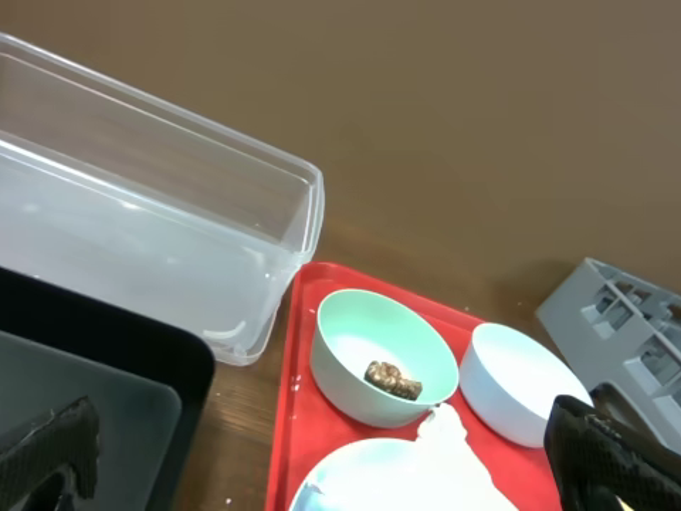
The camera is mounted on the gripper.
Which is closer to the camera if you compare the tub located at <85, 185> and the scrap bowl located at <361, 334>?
The tub
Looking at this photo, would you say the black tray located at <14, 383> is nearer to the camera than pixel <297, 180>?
Yes
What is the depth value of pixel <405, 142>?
Roughly 586 mm
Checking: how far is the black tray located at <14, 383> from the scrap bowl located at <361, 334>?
Roughly 245 mm
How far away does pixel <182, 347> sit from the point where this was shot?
Roughly 279 mm
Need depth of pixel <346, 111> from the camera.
Roughly 568 mm
